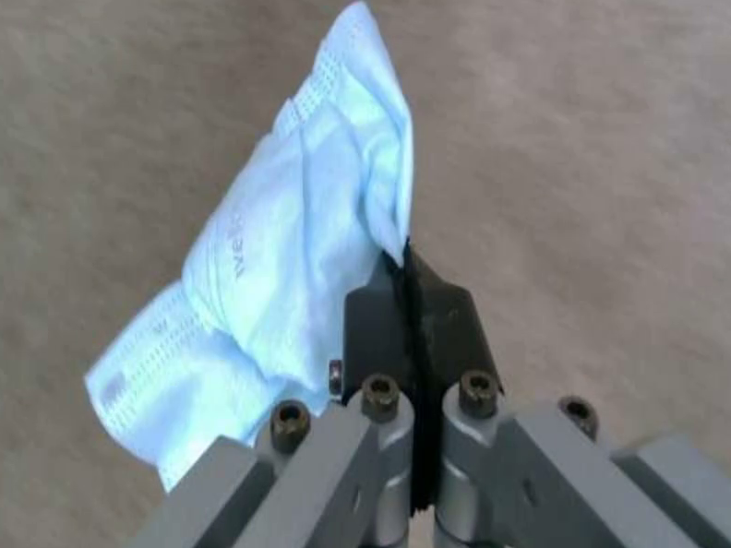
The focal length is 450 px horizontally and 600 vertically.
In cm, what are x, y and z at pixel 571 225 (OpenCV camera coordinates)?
(10.1, -1.8, 22.3)

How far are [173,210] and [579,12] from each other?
234mm

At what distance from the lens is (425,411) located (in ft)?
0.327

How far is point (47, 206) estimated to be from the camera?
219 mm

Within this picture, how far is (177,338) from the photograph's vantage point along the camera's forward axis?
0.134m

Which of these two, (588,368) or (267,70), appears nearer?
(588,368)

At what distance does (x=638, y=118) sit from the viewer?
9.42 inches

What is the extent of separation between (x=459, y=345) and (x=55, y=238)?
20.6 centimetres

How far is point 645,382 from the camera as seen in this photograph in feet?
0.672

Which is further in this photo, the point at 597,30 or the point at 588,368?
the point at 597,30

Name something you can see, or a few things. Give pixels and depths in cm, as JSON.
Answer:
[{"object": "mask", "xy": [285, 259], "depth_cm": 13.1}]

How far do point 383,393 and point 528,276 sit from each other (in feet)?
0.481

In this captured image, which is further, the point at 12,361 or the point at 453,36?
the point at 453,36

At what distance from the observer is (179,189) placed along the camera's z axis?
0.730 feet

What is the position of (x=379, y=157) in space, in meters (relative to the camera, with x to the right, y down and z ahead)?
(0.004, -0.026, 0.137)

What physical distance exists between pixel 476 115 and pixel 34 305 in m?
0.227

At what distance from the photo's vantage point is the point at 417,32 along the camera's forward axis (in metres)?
0.249

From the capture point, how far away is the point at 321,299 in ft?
0.427
